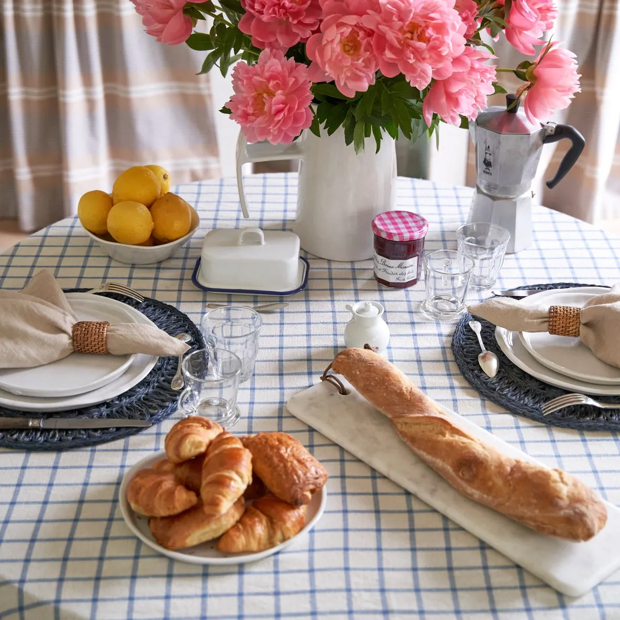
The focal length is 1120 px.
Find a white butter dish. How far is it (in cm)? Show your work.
Location: (250, 262)
Edges: (198, 261), (306, 263)
Apparent size = √((306 - 198)² + (263 - 261)²) = 108 px
Actual size ≈ 17.5 cm
Distance from the camera = focal length × actual size / apparent size = 1120 × 17.5 / 108 = 181.5 cm
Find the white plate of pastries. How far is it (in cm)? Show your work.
Location: (222, 495)
Edges: (120, 500), (325, 489)
Apparent size = √((325 - 120)² + (500 - 489)²) = 205 px
Actual size ≈ 24.6 cm
Distance from the camera = focal length × actual size / apparent size = 1120 × 24.6 / 205 = 134.4 cm
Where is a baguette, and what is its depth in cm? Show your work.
Location: (475, 456)
Edges: (334, 361), (594, 534)
Apparent size = √((594 - 334)² + (534 - 361)²) = 312 px
Actual size ≈ 38.8 cm
Distance from the camera = focal length × actual size / apparent size = 1120 × 38.8 / 312 = 139.3 cm
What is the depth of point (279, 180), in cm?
226.6
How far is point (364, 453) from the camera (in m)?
1.47
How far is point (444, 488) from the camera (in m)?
1.42
